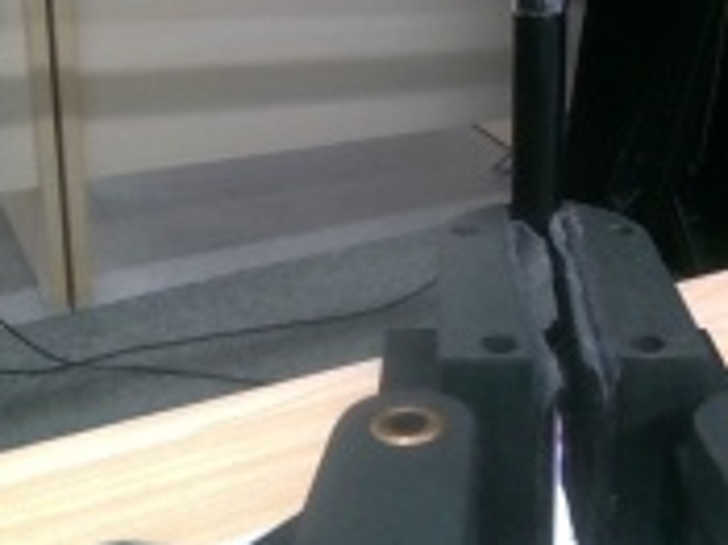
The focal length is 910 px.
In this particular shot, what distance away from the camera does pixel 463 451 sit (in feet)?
0.228

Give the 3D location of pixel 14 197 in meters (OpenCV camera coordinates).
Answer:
(-0.564, -0.124, 1.522)

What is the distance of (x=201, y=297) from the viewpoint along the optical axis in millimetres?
1667

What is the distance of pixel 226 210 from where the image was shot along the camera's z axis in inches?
73.91

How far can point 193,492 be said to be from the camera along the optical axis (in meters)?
0.398

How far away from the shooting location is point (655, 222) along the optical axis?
4.979 feet

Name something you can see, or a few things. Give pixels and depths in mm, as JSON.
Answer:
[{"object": "thin black brush", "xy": [534, 39], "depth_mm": 105}]

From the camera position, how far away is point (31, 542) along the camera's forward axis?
14.56 inches

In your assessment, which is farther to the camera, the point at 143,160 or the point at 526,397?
the point at 143,160

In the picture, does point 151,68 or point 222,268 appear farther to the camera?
point 222,268

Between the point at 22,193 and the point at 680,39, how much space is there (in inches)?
41.81

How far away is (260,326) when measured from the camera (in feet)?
5.279

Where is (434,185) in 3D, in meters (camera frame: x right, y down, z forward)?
(0.166, -0.203, 2.073)

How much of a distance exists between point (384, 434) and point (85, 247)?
1.528 meters

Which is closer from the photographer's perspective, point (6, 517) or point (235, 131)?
point (6, 517)

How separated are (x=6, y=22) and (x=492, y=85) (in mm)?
901

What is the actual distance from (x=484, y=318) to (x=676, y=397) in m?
0.019

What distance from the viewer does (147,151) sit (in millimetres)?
1490
